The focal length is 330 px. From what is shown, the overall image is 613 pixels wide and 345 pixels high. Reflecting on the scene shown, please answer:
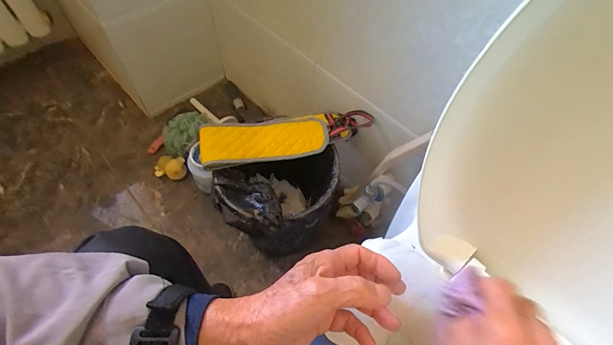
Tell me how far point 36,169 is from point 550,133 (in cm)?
116.5

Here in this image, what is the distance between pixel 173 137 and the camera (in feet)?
3.042

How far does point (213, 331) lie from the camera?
0.251 m

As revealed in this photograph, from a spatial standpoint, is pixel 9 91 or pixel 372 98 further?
pixel 9 91

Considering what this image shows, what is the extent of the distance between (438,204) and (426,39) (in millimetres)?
273

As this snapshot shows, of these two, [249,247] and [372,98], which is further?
[249,247]

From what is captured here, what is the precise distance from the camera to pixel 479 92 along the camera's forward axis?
253 mm

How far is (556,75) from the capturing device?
23.8cm

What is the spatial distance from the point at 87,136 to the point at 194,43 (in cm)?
45.2

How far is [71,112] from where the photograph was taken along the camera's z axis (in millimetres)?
1005

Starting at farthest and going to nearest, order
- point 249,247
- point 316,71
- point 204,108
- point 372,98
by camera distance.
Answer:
point 204,108 → point 249,247 → point 316,71 → point 372,98

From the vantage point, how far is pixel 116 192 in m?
0.908

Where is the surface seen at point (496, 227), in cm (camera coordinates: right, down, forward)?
(19.4, 5.6, 34.4)

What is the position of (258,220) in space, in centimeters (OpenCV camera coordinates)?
(-8.4, 8.4, 58.3)

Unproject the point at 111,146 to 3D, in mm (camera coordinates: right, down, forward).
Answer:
(-543, -73, 927)

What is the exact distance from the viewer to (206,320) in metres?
0.253

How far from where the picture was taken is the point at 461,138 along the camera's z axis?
28.8cm

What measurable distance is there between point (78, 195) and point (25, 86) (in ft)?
1.322

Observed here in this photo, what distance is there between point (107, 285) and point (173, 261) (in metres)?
0.133

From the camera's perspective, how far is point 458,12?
43.9cm

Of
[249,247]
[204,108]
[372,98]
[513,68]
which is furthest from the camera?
[204,108]

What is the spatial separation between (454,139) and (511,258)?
16.2cm

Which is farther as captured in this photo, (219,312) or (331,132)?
(331,132)
